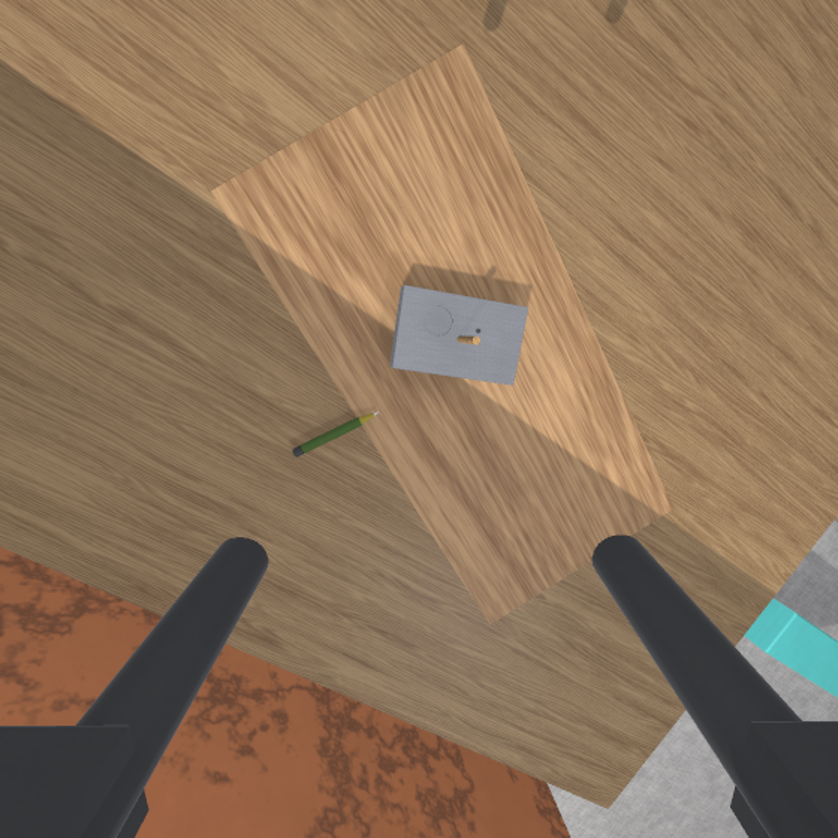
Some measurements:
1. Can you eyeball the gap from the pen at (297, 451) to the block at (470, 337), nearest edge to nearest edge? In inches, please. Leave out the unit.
1.9
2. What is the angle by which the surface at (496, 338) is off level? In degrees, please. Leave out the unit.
0
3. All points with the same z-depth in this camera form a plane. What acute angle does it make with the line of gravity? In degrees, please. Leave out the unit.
75
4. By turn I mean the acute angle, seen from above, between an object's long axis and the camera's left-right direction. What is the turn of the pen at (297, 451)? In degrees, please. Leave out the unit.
25
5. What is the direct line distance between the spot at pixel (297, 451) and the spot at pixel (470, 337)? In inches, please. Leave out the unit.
8.2
